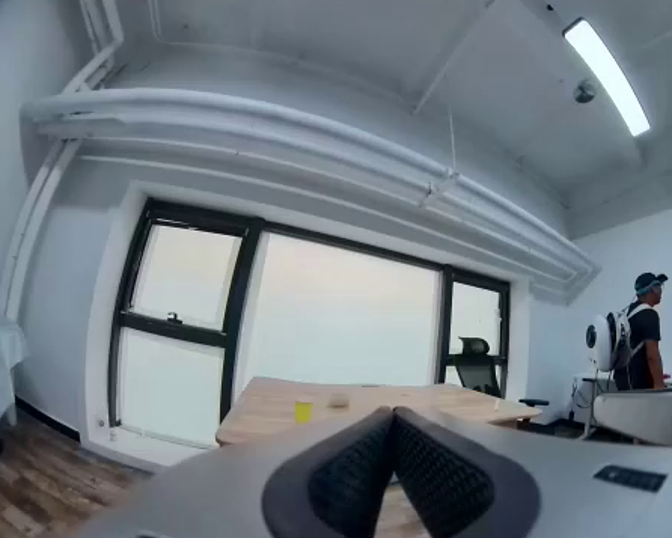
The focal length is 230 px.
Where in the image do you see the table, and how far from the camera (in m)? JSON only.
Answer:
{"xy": [407, 400], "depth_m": 0.999}

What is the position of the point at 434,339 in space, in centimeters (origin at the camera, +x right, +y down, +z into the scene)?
(85.6, 63.0, 181.0)

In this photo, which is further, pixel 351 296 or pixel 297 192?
pixel 351 296

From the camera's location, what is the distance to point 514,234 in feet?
4.999

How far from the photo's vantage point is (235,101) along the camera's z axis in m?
0.977

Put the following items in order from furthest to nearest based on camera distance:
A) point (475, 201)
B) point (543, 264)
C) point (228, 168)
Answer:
point (543, 264), point (228, 168), point (475, 201)

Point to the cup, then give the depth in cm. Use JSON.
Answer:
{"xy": [303, 410], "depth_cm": 70.2}

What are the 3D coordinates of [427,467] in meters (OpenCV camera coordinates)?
(0.032, 0.079, 0.066)

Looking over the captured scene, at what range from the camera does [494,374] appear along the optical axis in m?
1.464

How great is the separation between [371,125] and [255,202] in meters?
1.070

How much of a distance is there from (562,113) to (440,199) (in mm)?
1782

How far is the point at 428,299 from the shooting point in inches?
75.10

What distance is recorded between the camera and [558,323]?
1839mm

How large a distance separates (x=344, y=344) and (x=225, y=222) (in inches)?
49.11

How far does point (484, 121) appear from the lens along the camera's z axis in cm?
179.2

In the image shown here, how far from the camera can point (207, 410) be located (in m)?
1.340

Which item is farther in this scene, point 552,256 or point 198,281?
point 552,256

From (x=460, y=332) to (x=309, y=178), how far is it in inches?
71.49

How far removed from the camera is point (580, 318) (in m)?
1.750
